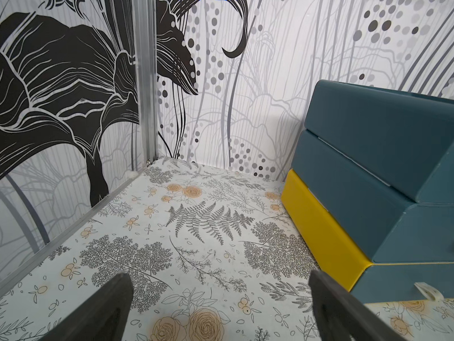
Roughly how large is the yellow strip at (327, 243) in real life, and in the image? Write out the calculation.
True size ≈ 18.7 cm
Endpoints: (283, 191), (358, 279)
Size in pixels = √((358 − 283)² + (279 − 191)²) = 116 px
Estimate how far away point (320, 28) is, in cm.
37.9
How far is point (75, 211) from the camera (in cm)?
34.4
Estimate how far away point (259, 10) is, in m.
0.39
